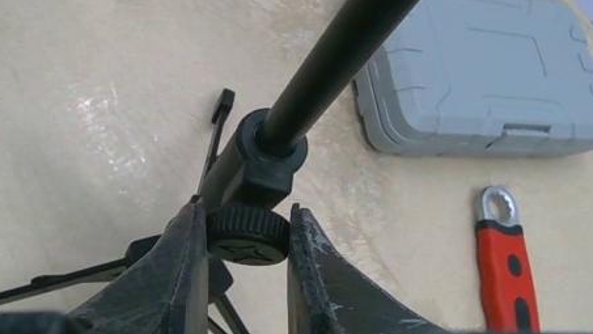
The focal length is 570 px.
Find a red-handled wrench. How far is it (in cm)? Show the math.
Position in the image: (503, 256)
Opposite edges: (477, 264), (527, 257)
Span in the image = sqrt((527 - 477)^2 + (264 - 257)^2) = 50 px
Physical span ≈ 3.4 cm
Distance from the camera = focal length * physical span / span in the image = 570 * 3.4 / 50 = 38.8 cm
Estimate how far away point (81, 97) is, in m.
0.30
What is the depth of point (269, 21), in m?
0.37
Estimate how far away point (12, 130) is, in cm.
27.9
